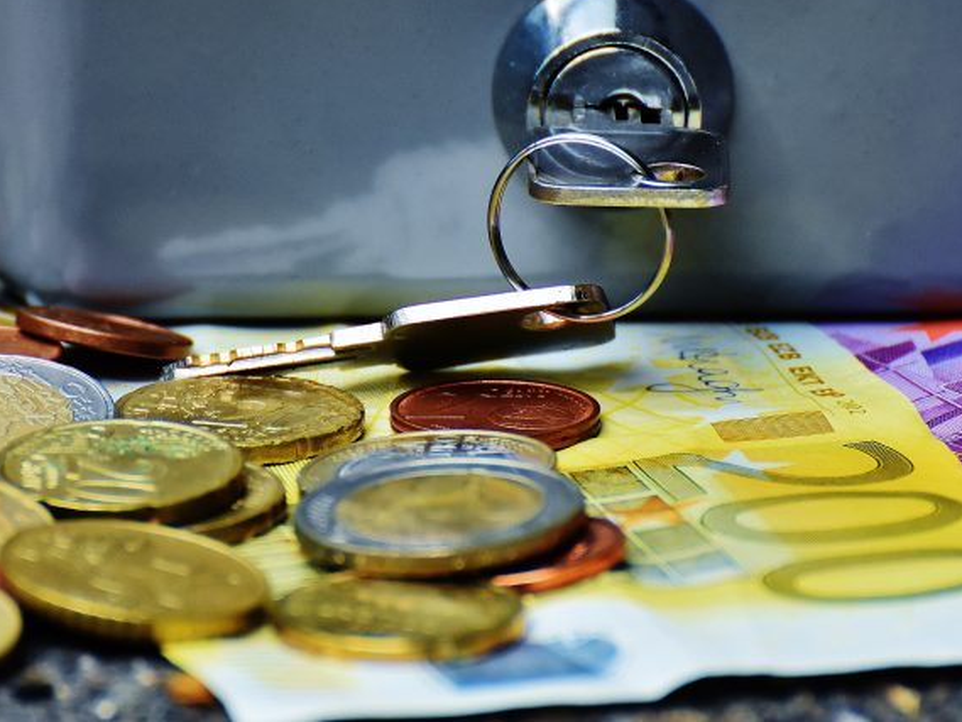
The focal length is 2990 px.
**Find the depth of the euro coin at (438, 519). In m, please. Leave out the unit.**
0.248

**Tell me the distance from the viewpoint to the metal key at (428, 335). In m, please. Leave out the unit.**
0.283

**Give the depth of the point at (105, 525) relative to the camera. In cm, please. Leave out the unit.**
24.9

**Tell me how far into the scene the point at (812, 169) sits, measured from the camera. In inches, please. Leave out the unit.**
11.5

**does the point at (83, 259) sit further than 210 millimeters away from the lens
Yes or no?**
yes

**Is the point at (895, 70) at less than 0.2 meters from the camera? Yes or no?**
no

